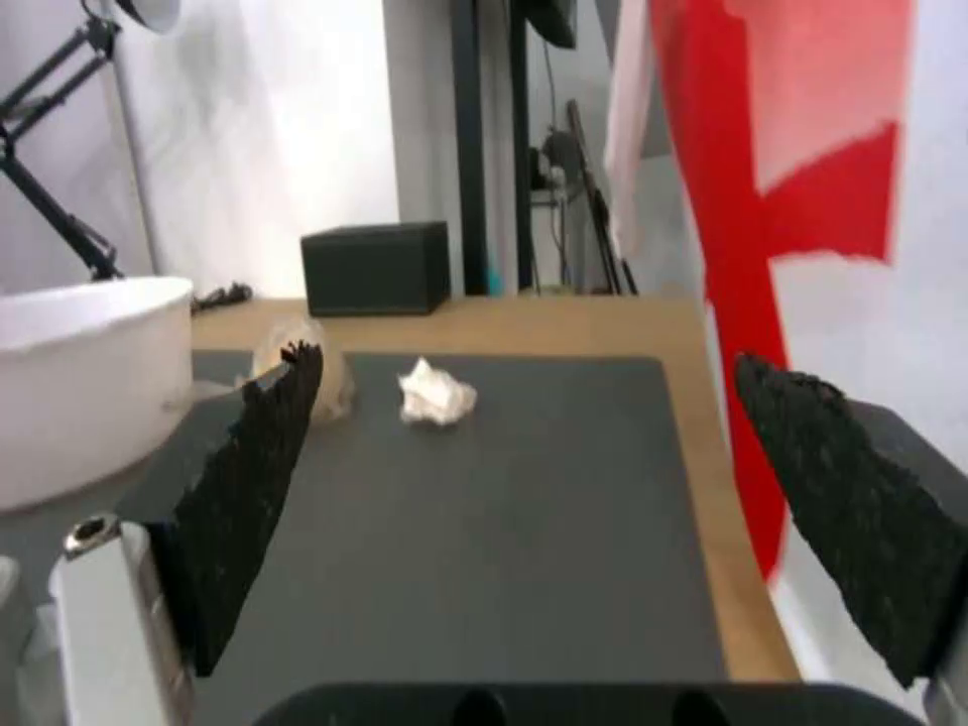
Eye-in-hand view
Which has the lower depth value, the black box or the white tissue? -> white tissue
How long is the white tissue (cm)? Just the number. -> 6.7
